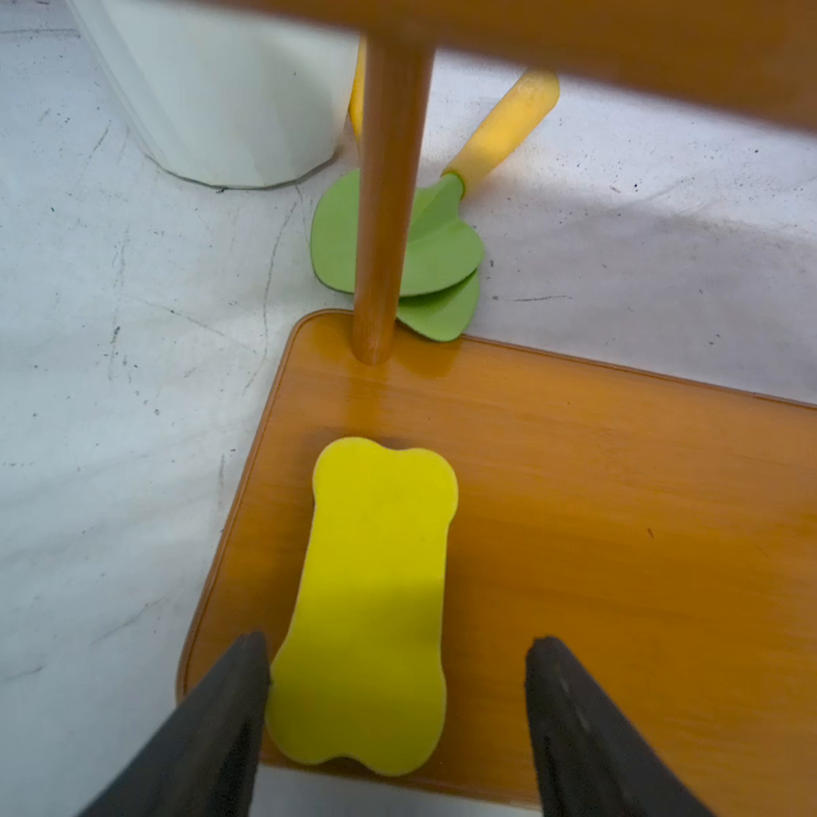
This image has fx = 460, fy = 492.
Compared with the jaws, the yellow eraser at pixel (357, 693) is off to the left.
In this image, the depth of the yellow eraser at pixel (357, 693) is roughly 10.0 cm.
